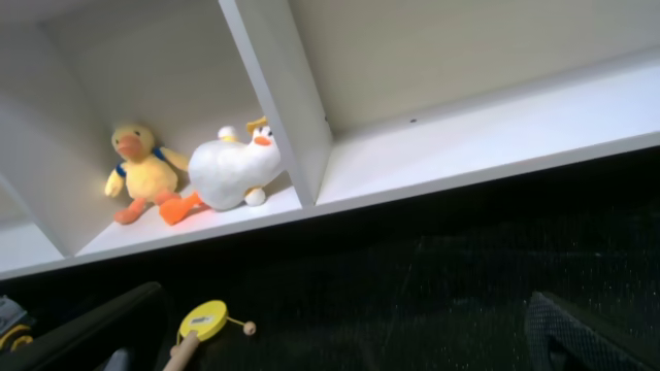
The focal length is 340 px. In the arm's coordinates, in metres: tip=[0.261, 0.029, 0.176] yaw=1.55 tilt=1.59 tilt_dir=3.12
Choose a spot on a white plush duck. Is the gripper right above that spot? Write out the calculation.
White plush duck: pixel (232, 168)
Where the gripper would land: below the image
Error right in the image ≈ -0.119 m
Error up in the image ≈ 0.238 m
Image right, in the arm's axes = (cos(yaw), sin(yaw)) = (cos(1.55), sin(1.55)) = (0.021, 1.000)
Image up, in the arm's axes = (-sin(yaw), cos(yaw)) = (-1.000, 0.021)
Move = error right * image right + error up * image up = -0.119 * (0.021, 1.000) + 0.238 * (-1.000, 0.021) = (-0.240, -0.114) m
New position = tip + move = (0.261, 0.029) + (-0.240, -0.114) = (0.021, -0.085) m
Distance to move = sqrt((-0.240)^2 + (-0.114)^2) = 0.266 m
Lined up (within 0.02 m)? 0.266 >= 0.02, so no
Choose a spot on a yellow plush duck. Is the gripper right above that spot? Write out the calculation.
Yellow plush duck: pixel (144, 172)
Where the gripper would land: below the image
Error right in the image ≈ -0.274 m
Error up in the image ≈ 0.326 m
Image right, in the arm's axes = (cos(yaw), sin(yaw)) = (cos(1.55), sin(1.55)) = (0.021, 1.000)
Image up, in the arm's axes = (-sin(yaw), cos(yaw)) = (-1.000, 0.021)
Move = error right * image right + error up * image up = -0.274 * (0.021, 1.000) + 0.326 * (-1.000, 0.021) = (-0.332, -0.267) m
New position = tip + move = (0.261, 0.029) + (-0.332, -0.267) = (-0.071, -0.238) m
Distance to move = sqrt((-0.332)^2 + (-0.267)^2) = 0.426 m
Lined up (within 0.02 m)? 0.426 >= 0.02, so no
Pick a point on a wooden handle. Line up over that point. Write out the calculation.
Wooden handle: pixel (183, 351)
Where the gripper would land: below the image
Error right in the image ≈ -0.199 m
Error up in the image ≈ 0.132 m
Image right, in the arm's axes = (cos(yaw), sin(yaw)) = (cos(1.55), sin(1.55)) = (0.021, 1.000)
Image up, in the arm's axes = (-sin(yaw), cos(yaw)) = (-1.000, 0.021)
Move = error right * image right + error up * image up = -0.199 * (0.021, 1.000) + 0.132 * (-1.000, 0.021) = (-0.136, -0.196) m
New position = tip + move = (0.261, 0.029) + (-0.136, -0.196) = (0.125, -0.167) m
Distance to move = sqrt((-0.136)^2 + (-0.196)^2) = 0.239 m
Lined up before the move (within 0.02 m)? 0.239 >= 0.02, so no
